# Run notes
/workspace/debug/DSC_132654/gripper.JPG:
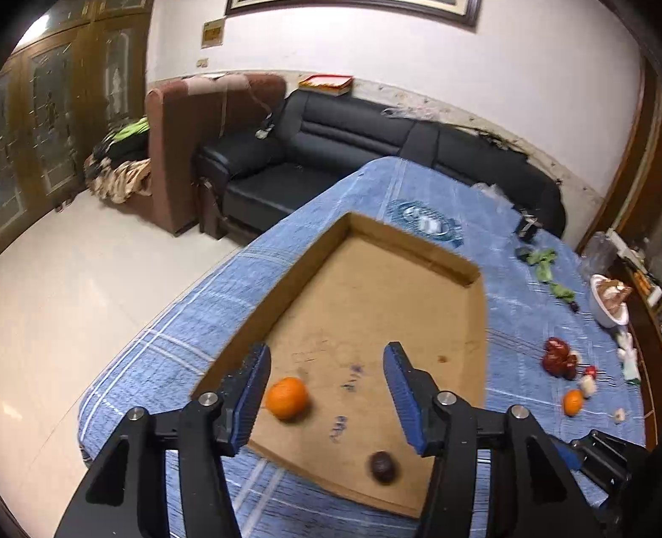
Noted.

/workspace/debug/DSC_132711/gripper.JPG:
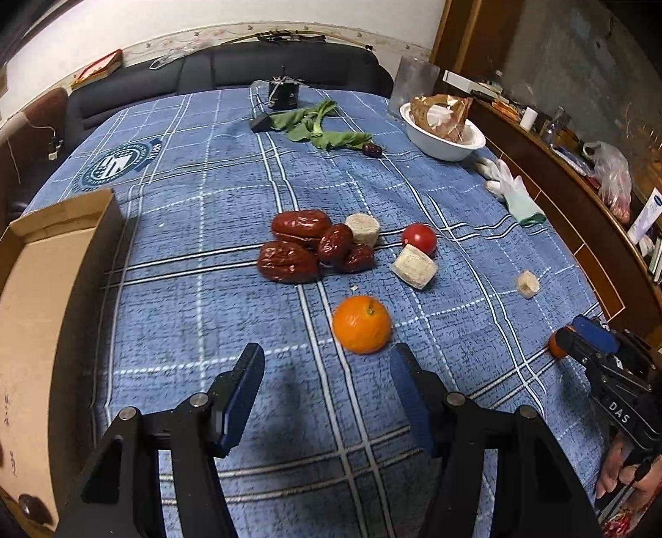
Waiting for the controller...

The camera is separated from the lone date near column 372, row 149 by 31.8 cm.
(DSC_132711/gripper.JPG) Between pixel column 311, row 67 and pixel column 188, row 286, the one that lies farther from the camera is pixel column 311, row 67.
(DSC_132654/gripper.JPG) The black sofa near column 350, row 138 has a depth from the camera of 134.2 cm.
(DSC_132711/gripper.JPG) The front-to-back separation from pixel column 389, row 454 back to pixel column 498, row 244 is 14.2 cm.
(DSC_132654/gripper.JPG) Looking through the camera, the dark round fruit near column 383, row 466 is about 14.0 cm away.
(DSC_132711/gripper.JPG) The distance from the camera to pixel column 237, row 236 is 20.2 cm.
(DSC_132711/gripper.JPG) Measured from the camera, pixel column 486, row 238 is 26.0 cm away.
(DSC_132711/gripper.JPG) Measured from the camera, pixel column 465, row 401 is 6.8 cm away.
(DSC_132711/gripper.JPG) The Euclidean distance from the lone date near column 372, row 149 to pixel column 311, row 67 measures 105.2 cm.
